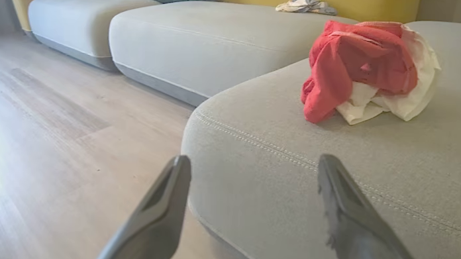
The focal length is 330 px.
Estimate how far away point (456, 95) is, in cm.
54.2
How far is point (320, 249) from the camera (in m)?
0.43
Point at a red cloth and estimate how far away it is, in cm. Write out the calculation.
Pixel: (358, 53)
Opposite edges: (311, 75), (404, 45)
Size in the image = √((404 - 311)² + (75 - 45)²) = 98 px
Real size ≈ 12.4 cm
Distance = focal length · real size / size in the image = 330 · 12.4 / 98 = 41.8 cm
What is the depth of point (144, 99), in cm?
148.0
